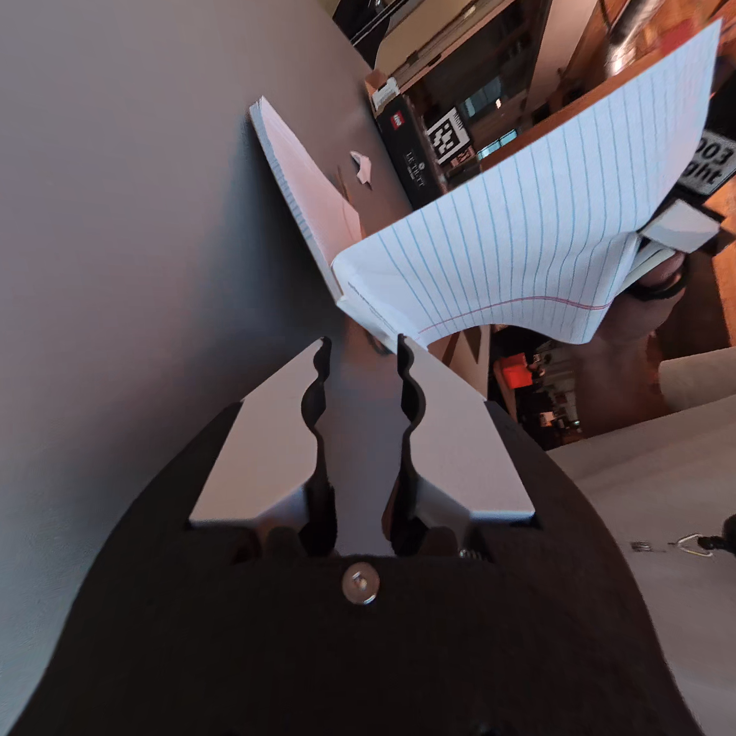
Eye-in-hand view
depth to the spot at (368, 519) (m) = 0.201
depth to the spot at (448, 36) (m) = 3.207
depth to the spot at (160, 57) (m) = 0.170
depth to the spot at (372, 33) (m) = 1.566
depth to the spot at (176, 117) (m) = 0.166
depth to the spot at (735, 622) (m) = 0.187
